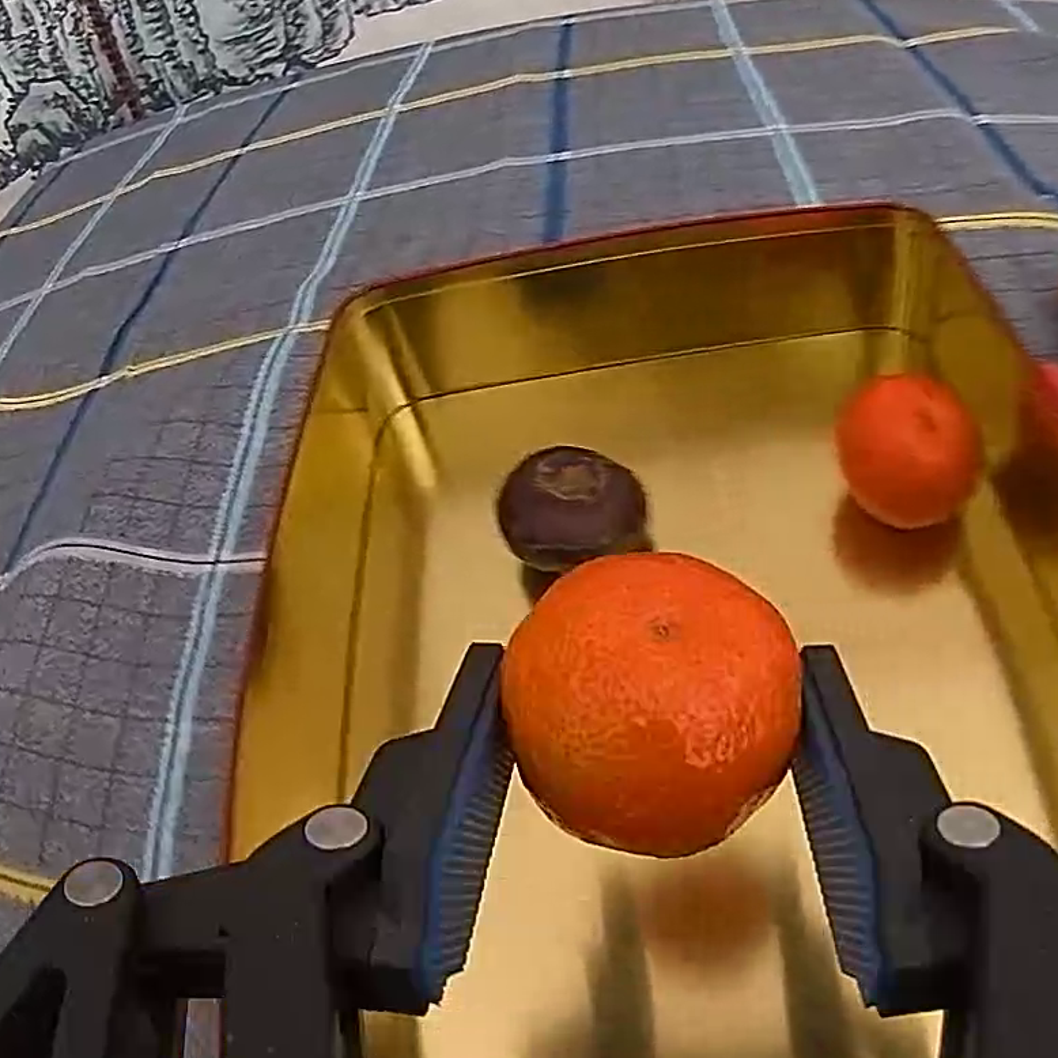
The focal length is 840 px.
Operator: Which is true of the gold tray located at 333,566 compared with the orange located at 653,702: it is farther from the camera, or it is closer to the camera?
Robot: Farther
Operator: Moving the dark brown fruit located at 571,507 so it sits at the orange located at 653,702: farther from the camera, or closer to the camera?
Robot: Closer
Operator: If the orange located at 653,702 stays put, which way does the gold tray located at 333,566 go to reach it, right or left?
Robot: Right
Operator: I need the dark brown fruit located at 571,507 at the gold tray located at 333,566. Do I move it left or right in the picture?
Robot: Left
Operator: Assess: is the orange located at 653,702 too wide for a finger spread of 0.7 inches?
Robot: Yes
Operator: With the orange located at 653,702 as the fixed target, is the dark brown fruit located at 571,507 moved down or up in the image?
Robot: Down
